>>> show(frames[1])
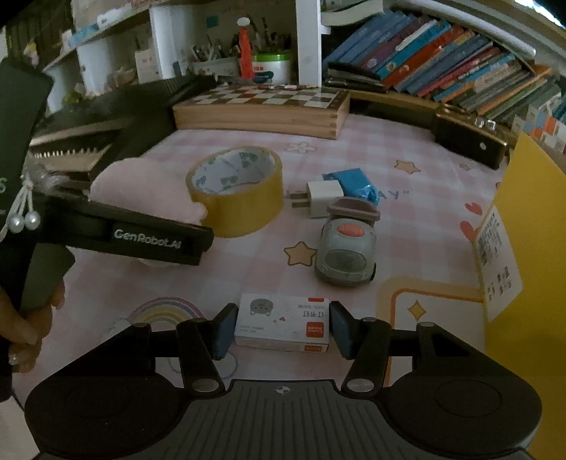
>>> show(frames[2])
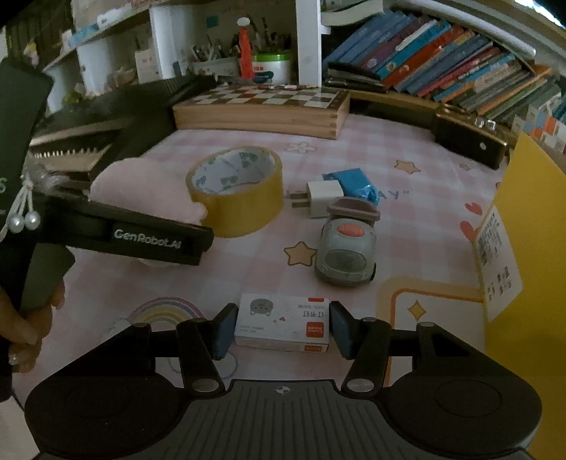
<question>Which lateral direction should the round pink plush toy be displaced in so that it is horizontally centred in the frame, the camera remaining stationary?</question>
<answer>Right</answer>
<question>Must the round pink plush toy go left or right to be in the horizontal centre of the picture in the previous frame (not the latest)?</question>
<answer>Right</answer>
